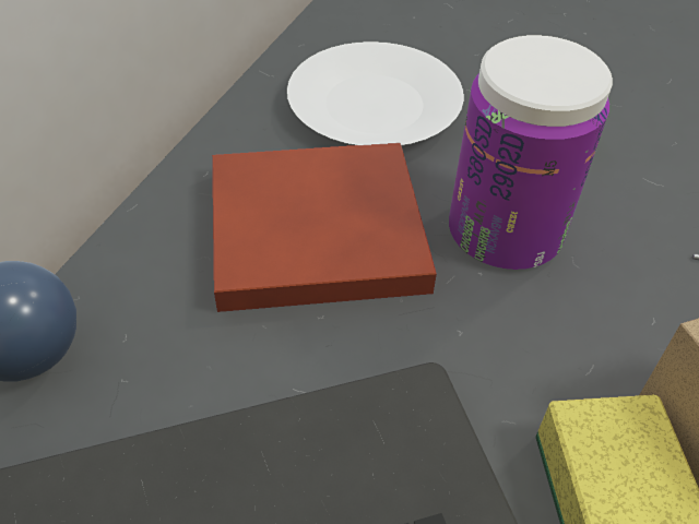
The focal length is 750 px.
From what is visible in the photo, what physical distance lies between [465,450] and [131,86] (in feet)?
2.46

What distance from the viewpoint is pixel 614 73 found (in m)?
0.71

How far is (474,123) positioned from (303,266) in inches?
5.76

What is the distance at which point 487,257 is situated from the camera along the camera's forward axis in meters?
0.53

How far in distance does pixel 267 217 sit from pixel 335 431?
0.17 m

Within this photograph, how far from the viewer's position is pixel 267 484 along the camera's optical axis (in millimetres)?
416

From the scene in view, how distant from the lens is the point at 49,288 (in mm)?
442

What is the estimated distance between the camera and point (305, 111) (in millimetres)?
637

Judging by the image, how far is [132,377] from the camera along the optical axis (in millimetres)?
474

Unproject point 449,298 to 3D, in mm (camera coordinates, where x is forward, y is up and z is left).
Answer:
(524, -25, -69)

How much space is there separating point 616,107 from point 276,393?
0.41m

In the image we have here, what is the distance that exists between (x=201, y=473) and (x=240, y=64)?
3.149 feet

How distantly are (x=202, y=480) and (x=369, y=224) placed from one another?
0.704ft

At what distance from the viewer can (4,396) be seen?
1.515ft

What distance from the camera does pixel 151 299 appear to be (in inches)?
20.31

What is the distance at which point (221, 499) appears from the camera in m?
0.41

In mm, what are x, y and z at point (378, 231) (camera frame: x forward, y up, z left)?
(533, 21, -20)

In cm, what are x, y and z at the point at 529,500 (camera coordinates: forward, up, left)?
(42.7, -13.4, -10.1)
